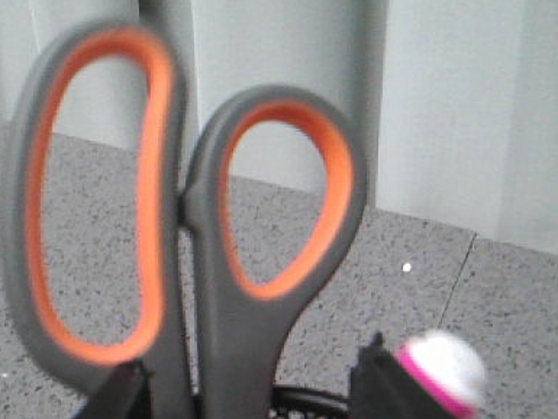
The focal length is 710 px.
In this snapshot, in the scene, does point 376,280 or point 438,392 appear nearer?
point 438,392

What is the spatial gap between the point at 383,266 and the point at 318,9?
14.7 centimetres

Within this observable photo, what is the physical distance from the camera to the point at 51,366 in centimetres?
13.0

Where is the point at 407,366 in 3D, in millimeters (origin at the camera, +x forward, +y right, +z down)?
(141, 25, 31)

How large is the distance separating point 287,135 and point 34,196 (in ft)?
1.010

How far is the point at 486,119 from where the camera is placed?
371 mm

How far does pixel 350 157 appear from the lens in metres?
0.161

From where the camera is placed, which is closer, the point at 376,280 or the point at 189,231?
the point at 189,231

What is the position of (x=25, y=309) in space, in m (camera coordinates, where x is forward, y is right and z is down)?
(0.129, -0.047, 0.018)

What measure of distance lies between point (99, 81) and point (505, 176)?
260 millimetres

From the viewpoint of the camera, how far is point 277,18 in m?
0.401

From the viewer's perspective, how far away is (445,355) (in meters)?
0.138

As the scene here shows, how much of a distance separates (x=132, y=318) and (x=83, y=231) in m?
0.083

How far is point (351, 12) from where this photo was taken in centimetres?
40.5

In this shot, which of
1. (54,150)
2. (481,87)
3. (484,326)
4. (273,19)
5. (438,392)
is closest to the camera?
(438,392)

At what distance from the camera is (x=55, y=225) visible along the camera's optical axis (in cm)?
39.2

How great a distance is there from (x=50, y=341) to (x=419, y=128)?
0.984ft

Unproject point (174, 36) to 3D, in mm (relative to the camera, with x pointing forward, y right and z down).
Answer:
(459, -68, -112)

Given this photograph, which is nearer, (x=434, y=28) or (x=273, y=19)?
(x=434, y=28)

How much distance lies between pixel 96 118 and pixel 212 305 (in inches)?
14.36

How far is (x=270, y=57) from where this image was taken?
1.356 ft

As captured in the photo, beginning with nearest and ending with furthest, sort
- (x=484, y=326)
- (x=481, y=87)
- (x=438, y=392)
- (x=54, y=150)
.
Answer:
1. (x=438, y=392)
2. (x=484, y=326)
3. (x=481, y=87)
4. (x=54, y=150)

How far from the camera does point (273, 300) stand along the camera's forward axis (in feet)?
0.481
